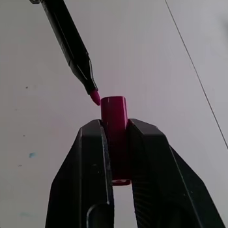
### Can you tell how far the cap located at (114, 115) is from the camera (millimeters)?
The depth of the cap located at (114, 115) is 99 mm.

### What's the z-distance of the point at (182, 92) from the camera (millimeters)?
The point at (182, 92) appears at a camera distance of 280 mm.

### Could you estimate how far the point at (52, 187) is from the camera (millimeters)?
Seen from the camera, the point at (52, 187) lies at a depth of 65 mm.

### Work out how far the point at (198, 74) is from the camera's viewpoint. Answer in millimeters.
The image puts the point at (198, 74) at a depth of 313 mm.

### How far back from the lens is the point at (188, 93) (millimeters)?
The range from the camera to the point at (188, 93) is 285 mm.

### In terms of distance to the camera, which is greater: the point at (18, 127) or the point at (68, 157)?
Comparing the point at (68, 157) and the point at (18, 127), the more distant object is the point at (18, 127).

